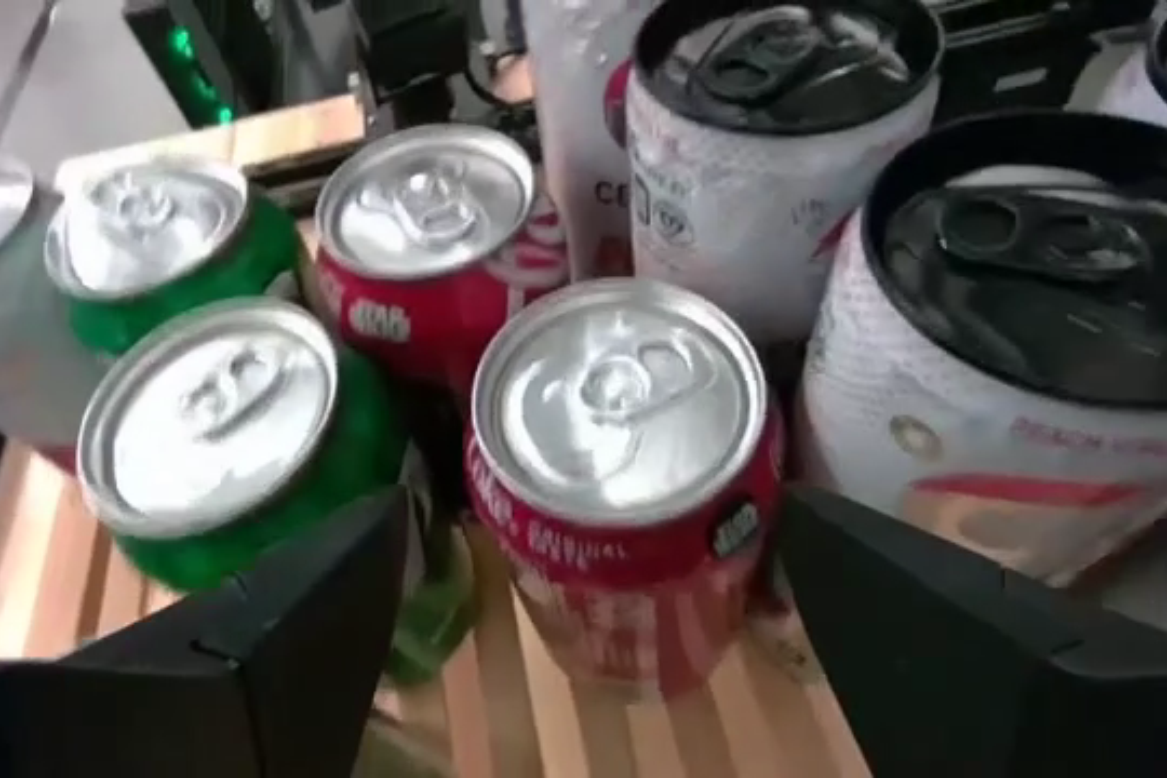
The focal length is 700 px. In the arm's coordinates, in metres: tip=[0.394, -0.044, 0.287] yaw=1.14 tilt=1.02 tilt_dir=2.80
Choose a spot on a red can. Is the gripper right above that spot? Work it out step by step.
Red can: at (621, 467)
Where the gripper would land: (600, 516)
Gap right in the image ~ 0.003 m
Gap up in the image ~ 0.007 m
Image right, in the arm's axes = (cos(yaw), sin(yaw)) = (cos(1.14), sin(1.14)) = (0.418, 0.909)
Image up, in the arm's axes = (-sin(yaw), cos(yaw)) = (-0.909, 0.418)
Move = gap right * image right + gap up * image up = 0.003 * (0.418, 0.909) + 0.007 * (-0.909, 0.418) = (-0.005, 0.006) m
Goal = tip + move = (0.394, -0.044) + (-0.005, 0.006) = (0.389, -0.038) m
Length of the move = sqrt((-0.005)**2 + 0.006**2) = 0.008 m
Lined up (within 0.02 m)? 0.008 < 0.02, so yes
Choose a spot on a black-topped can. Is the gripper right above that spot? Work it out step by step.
Black-topped can: at (1051, 325)
Where the gripper would land: (600, 516)
Gap right in the image ~ 0.058 m
Gap up in the image ~ 0.007 m
Image right, in the arm's axes = (cos(yaw), sin(yaw)) = (cos(1.14), sin(1.14)) = (0.418, 0.909)
Image up, in the arm's axes = (-sin(yaw), cos(yaw)) = (-0.909, 0.418)
Move = gap right * image right + gap up * image up = 0.058 * (0.418, 0.909) + 0.007 * (-0.909, 0.418) = (0.018, 0.056) m
Goal = tip + move = (0.394, -0.044) + (0.018, 0.056) = (0.412, 0.012) m
Length of the move = sqrt(0.018**2 + 0.056**2) = 0.059 m
Lined up (within 0.02 m)? 0.059 >= 0.02, so no
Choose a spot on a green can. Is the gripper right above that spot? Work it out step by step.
Green can: at (221, 433)
Where the gripper would land: (600, 516)
Gap right in the image ~ -0.073 m
Gap up in the image ~ 0.026 m
Image right, in the arm's axes = (cos(yaw), sin(yaw)) = (cos(1.14), sin(1.14)) = (0.418, 0.909)
Image up, in the arm's axes = (-sin(yaw), cos(yaw)) = (-0.909, 0.418)
Move = gap right * image right + gap up * image up = -0.073 * (0.418, 0.909) + 0.026 * (-0.909, 0.418) = (-0.054, -0.055) m
Goal = tip + move = (0.394, -0.044) + (-0.054, -0.055) = (0.340, -0.099) m
Length of the move = sqrt((-0.054)**2 + (-0.055)**2) = 0.077 m
Lined up (within 0.02 m)? 0.077 >= 0.02, so no
